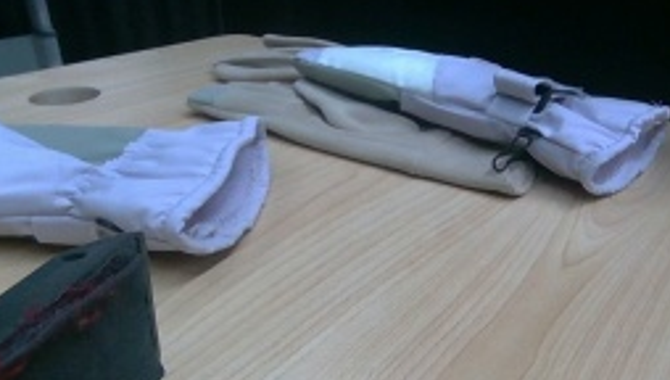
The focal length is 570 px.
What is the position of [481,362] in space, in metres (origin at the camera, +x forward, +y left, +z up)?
(0.185, -0.049, -0.058)

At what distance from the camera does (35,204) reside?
0.237 metres

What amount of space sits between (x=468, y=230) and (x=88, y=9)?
845 mm

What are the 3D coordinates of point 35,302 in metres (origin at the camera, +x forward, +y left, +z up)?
(0.071, 0.036, -0.014)

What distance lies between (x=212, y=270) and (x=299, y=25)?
0.618 m

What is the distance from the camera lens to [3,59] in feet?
2.998

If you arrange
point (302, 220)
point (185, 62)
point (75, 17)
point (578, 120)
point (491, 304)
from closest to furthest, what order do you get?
point (491, 304) → point (302, 220) → point (578, 120) → point (185, 62) → point (75, 17)

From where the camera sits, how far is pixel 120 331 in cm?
8.3

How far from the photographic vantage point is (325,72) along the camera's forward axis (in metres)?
0.389

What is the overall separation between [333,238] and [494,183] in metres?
0.099

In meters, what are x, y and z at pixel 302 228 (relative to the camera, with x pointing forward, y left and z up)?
(0.269, 0.015, -0.018)

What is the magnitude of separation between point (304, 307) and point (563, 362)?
0.094 meters

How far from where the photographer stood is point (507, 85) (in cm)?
32.0

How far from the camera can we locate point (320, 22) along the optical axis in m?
0.770

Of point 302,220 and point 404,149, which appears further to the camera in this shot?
point 404,149

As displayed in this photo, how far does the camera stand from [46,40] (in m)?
0.924

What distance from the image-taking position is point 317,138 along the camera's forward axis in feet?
1.168

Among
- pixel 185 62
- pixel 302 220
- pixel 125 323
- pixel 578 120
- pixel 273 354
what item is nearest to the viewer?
pixel 125 323

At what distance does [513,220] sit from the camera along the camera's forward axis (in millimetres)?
277

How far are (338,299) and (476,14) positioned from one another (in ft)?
1.527

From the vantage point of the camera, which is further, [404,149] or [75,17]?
[75,17]

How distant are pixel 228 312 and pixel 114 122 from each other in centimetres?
23.4
